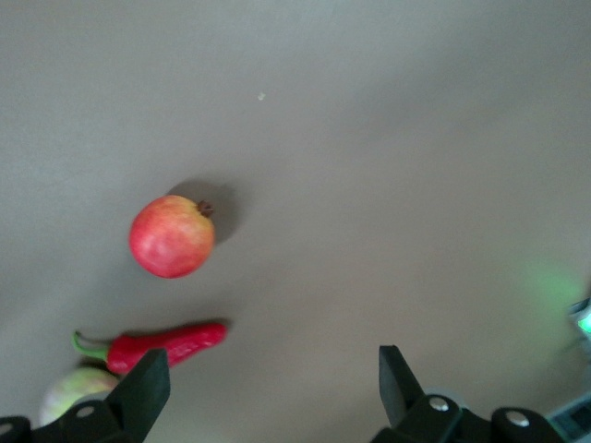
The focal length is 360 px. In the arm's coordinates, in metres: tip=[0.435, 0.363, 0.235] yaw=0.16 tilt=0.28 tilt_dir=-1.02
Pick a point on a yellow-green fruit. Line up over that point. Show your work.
Yellow-green fruit: pixel (75, 391)
Where the gripper would land: (260, 198)
Error right in the image ≈ -0.203 m
Error up in the image ≈ -0.180 m
Image right, in the arm's axes = (cos(yaw), sin(yaw)) = (cos(0.16), sin(0.16)) = (0.987, 0.159)
Image up, in the arm's axes = (-sin(yaw), cos(yaw)) = (-0.159, 0.987)
Move = error right × image right + error up × image up = -0.203 × (0.987, 0.159) + (-0.180) × (-0.159, 0.987) = (-0.172, -0.210) m
Goal = tip + move = (0.435, 0.363) + (-0.172, -0.210) = (0.263, 0.153) m
Distance to move = √((-0.172)² + (-0.210)²) = 0.271 m
Lined up to begin with (within 0.02 m)? 0.271 ≥ 0.02, so no
